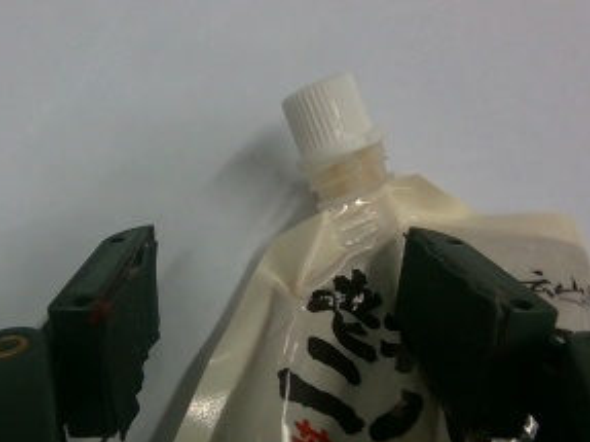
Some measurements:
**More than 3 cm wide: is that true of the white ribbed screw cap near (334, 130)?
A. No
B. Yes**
A

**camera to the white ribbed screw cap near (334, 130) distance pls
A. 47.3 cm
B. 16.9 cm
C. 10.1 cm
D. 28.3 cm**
C

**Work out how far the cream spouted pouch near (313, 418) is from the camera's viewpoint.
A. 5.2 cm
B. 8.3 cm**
B

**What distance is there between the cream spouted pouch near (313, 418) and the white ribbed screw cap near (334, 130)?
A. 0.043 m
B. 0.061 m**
B

